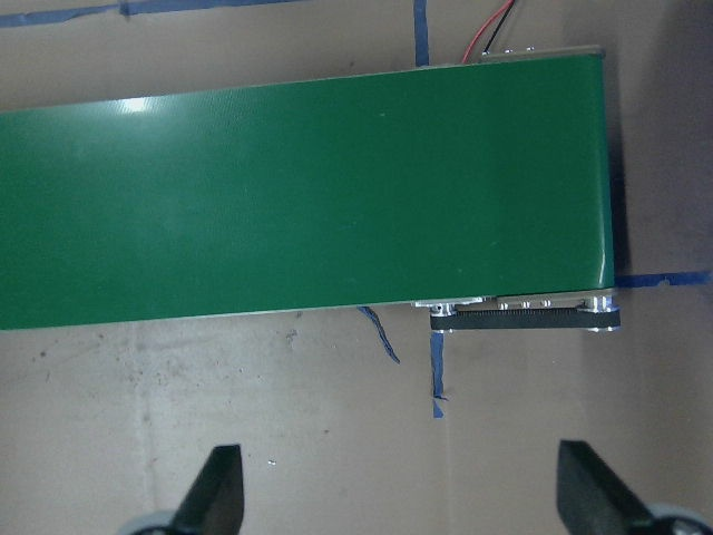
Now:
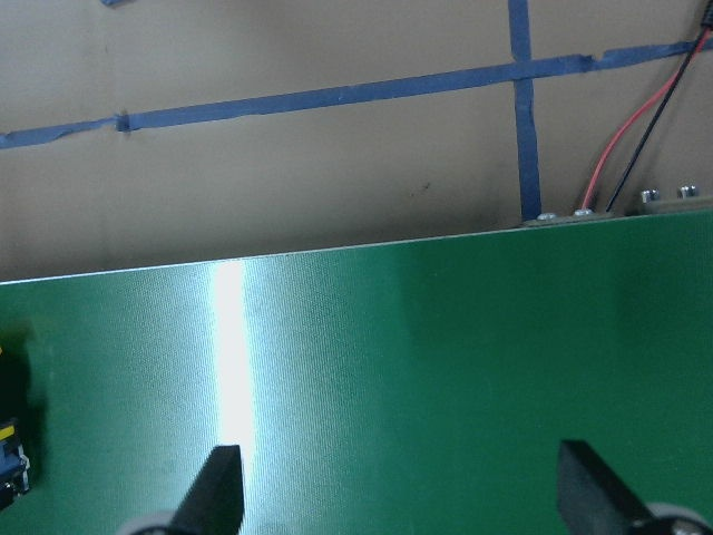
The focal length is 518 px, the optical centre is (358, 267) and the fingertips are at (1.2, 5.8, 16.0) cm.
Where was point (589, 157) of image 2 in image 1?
[462, 45]
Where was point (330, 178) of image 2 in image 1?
[284, 55]
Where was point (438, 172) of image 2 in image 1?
[360, 54]
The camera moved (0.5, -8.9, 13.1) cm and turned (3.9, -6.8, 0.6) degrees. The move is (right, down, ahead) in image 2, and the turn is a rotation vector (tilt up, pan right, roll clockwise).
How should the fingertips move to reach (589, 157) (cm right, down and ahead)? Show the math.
Same point in image 1: (462, 45)
Lens distortion: small
Without the rotation = (462, 45) rotated by (-3.9, 6.8, -0.6) degrees = (522, 78)
Disparity in y = 78 - 157 = -79 px
Pixels from centre = 78 - 267 = -189 px
Depth = (focal length * move down - pixels from centre * move ahead) / disparity = (518 * (-8.9) - (-189) * 13.1) / (-79) = (-4610.2 - (-2475.9)) / (-79) = -2134.3 / (-79) = 27.0 cm
Right of the camera = (x - centre x) * depth / focal length = (589 - 358) * 27.0 / 518 = 12.0 cm
Down from the camera = (y - centre y) * depth / focal length = (157 - 267) * 27.0 / 518 = -5.7 cm
From the fingertips = (right, down, depth) - fingertips = (12.0, -5.7, 27.0) - (1.2, 5.8, 16.0) = (10.8, -11.5, 11.0) cm
If I closed now, would that point be between the fingertips? no
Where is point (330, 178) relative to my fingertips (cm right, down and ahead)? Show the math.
Same point in image 1: (284, 55)
Lens distortion: small
Without the rotation = (284, 55) rotated by (-3.9, 6.8, -0.6) degrees = (345, 97)
Disparity in y = 97 - 178 = -81 px
Pixels from centre = 97 - 267 = -170 px
Depth = (focal length * move down - pixels from centre * move ahead) / disparity = (518 * (-8.9) - (-170) * 13.1) / (-81) = (-4610.2 - (-2227)) / (-81) = -2383.2 / (-81) = 29.4 cm
Right of the camera = (x - centre x) * depth / focal length = (330 - 358) * 29.4 / 518 = -1.6 cm
Down from the camera = (y - centre y) * depth / focal length = (178 - 267) * 29.4 / 518 = -5.1 cm
From the fingertips = (right, down, depth) - fingertips = (-1.6, -5.1, 29.4) - (1.2, 5.8, 16.0) = (-2.8, -10.9, 13.4) cm
If I closed now, would that point be between the fingertips? no
